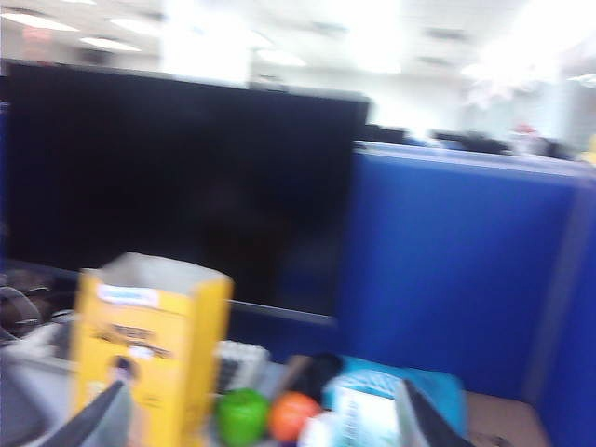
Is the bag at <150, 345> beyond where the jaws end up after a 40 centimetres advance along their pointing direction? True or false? False
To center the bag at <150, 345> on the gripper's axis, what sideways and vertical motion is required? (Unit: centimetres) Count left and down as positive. [17.0, 28.9]
